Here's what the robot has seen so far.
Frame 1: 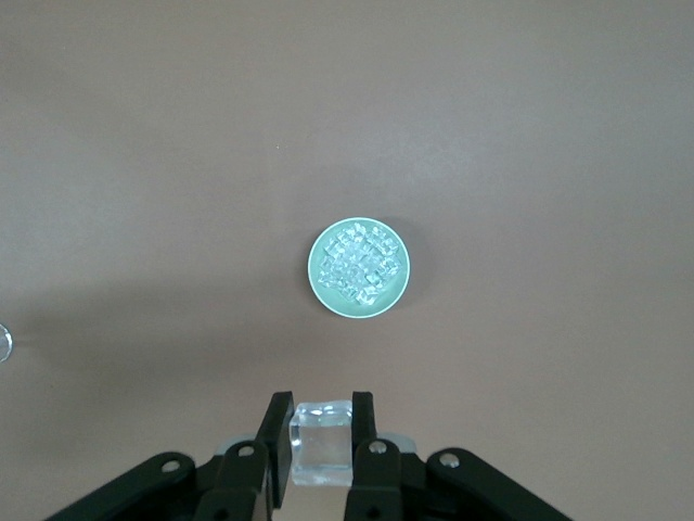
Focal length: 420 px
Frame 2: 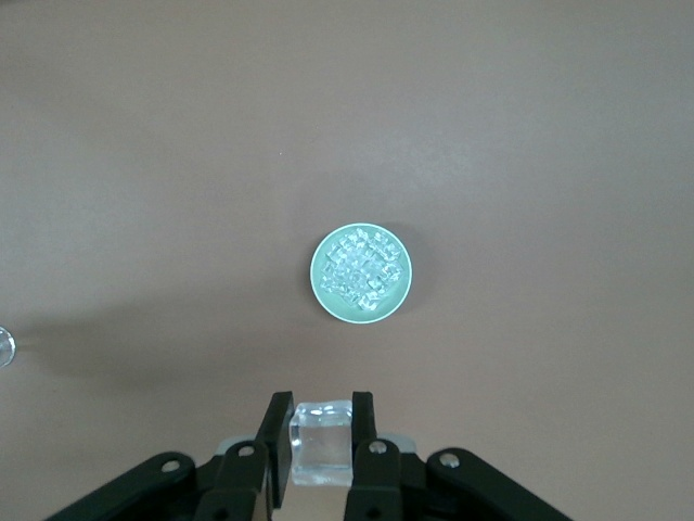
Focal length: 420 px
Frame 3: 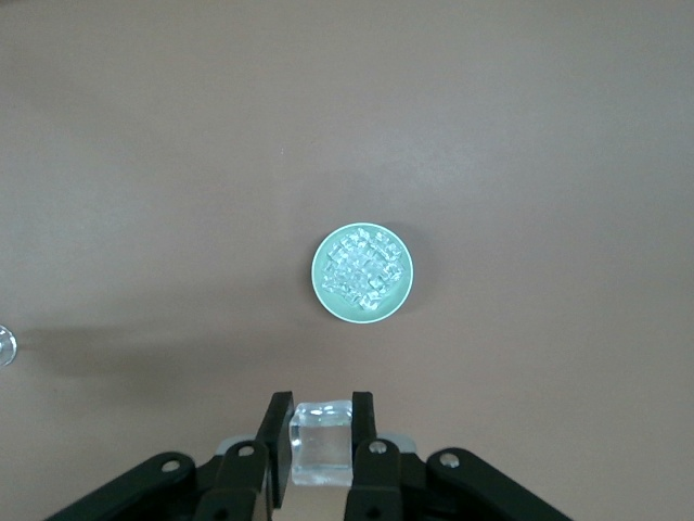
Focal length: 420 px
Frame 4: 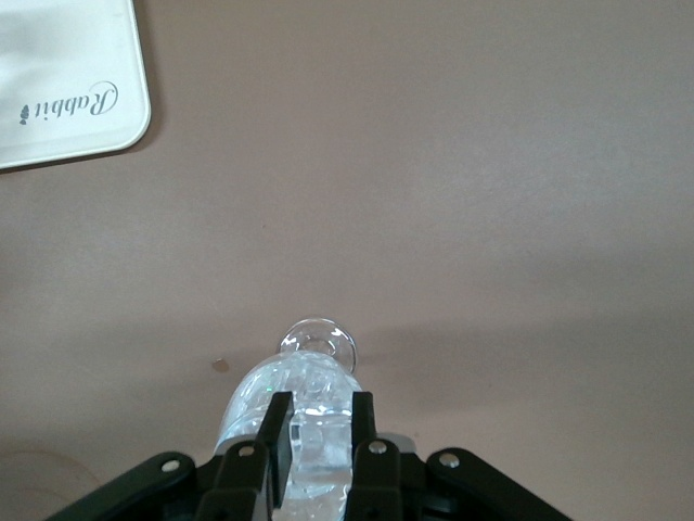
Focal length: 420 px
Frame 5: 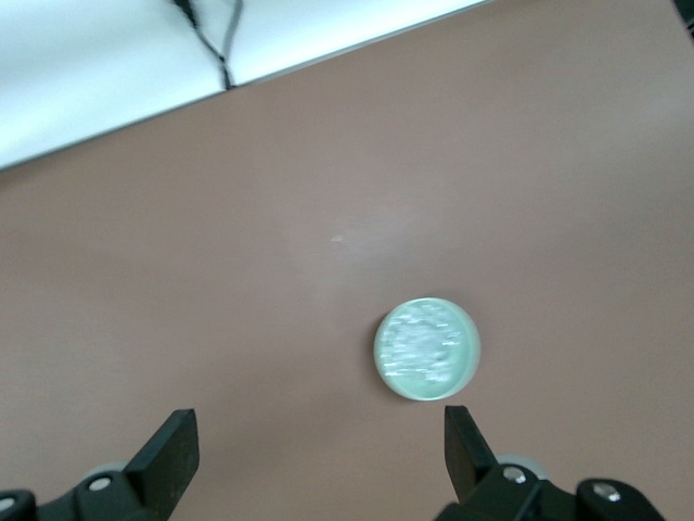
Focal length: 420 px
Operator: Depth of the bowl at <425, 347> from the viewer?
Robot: ~58.2 centimetres
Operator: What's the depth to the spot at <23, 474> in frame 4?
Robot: ~38.0 centimetres
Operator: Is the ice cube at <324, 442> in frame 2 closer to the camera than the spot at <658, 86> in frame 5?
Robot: yep
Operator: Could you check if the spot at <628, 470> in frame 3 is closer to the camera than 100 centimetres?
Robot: yep
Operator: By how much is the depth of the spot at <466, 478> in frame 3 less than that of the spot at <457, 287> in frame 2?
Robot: 50.6 centimetres
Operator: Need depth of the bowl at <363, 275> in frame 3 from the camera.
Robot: ~58.2 centimetres
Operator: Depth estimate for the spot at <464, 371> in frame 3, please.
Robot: ~62.1 centimetres
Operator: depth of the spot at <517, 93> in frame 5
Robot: ~66.1 centimetres
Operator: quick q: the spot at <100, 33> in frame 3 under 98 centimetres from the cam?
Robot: yep
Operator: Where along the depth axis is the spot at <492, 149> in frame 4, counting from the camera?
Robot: ~37.0 centimetres
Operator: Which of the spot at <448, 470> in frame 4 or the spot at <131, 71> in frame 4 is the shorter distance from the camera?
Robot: the spot at <448, 470> in frame 4
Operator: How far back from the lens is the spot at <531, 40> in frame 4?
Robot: ~36.7 centimetres
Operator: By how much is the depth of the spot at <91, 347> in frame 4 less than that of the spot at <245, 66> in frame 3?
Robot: 20.2 centimetres
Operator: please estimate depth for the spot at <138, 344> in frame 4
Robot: ~37.6 centimetres
